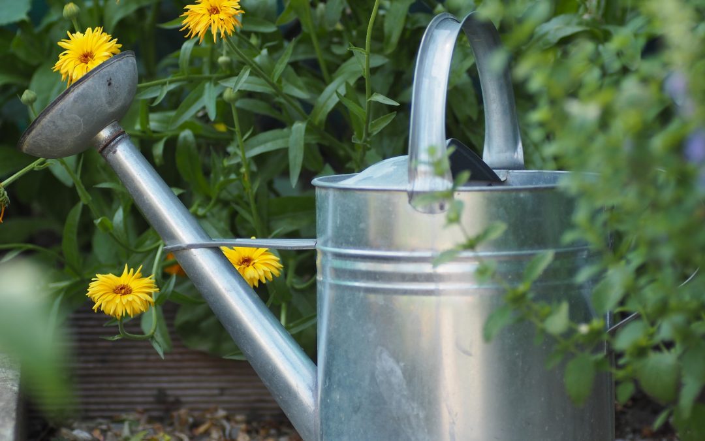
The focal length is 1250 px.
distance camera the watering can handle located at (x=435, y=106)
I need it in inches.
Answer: 33.1in.
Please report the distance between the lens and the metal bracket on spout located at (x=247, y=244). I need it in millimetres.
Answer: 948mm.
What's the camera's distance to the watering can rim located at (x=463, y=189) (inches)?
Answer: 33.7in.
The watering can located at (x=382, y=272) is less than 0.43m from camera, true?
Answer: Nope.
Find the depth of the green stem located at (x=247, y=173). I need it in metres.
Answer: 1.157m.
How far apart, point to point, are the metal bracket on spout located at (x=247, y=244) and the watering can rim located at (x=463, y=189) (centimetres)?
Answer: 18.5cm.
